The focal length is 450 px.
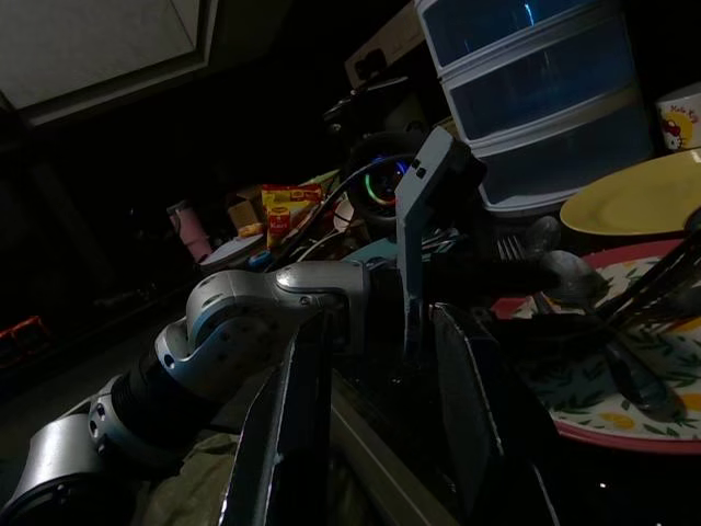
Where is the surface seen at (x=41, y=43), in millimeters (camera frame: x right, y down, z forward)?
(-718, -482, 1015)

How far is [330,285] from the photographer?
0.264 m

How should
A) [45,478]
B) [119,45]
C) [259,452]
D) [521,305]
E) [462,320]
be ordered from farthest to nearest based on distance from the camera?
[119,45] > [521,305] > [45,478] > [462,320] > [259,452]

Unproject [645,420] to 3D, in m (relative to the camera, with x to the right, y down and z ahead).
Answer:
(0.146, 0.084, 0.215)

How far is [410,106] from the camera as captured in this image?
2.554 ft

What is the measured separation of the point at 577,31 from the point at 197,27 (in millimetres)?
935

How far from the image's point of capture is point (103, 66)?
1.088 metres

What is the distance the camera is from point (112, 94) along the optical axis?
1117 mm

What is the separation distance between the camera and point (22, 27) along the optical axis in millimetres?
995

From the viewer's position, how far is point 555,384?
0.867 feet

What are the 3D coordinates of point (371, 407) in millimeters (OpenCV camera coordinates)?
(16, 118, 334)

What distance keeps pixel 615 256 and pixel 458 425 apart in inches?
12.77

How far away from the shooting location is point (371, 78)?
3.331 ft

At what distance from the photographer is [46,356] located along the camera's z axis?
89.4cm

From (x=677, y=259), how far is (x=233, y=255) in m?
1.012

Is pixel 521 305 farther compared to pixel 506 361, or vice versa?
pixel 521 305

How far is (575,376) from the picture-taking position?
26.3cm

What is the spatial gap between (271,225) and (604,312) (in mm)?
846

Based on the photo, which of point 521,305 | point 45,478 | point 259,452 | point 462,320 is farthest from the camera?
point 521,305

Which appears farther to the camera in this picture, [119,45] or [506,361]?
[119,45]

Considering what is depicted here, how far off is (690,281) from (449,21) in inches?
16.42

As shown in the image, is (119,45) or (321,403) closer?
(321,403)

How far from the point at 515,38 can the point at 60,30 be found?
3.488 ft
